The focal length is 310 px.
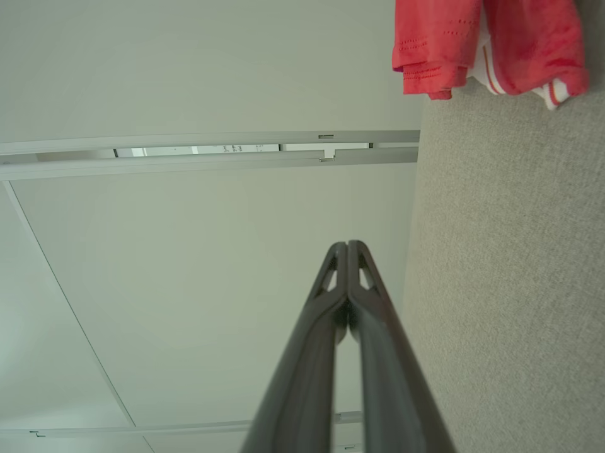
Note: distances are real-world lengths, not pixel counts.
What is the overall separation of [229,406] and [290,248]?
692mm

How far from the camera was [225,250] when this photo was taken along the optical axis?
85.7cm

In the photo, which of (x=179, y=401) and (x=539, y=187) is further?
(x=179, y=401)

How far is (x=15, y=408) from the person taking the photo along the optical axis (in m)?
1.16

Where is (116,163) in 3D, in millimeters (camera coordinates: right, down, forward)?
(-428, -147, 755)

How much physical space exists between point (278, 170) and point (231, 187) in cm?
12.1

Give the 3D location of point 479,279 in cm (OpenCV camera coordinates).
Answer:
(14.1, 4.2, 23.4)

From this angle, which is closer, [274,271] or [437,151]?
[437,151]

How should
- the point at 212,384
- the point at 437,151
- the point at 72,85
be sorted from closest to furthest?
the point at 437,151
the point at 72,85
the point at 212,384

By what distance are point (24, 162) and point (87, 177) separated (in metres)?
0.14

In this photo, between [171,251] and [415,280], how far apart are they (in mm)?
671

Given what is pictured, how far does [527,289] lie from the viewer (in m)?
0.18

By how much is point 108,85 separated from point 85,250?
0.43m

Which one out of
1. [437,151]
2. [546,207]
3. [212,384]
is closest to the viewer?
[546,207]

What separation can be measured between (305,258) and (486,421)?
25.72 inches

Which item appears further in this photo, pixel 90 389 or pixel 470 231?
pixel 90 389

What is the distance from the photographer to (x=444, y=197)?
0.990 ft

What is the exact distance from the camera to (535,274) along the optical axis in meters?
0.17

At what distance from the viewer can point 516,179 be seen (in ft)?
0.61

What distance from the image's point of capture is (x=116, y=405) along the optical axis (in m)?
1.15

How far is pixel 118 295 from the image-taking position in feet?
3.04

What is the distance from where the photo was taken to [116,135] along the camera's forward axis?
738 millimetres

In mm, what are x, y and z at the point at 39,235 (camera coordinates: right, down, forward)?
(-667, 23, 839)
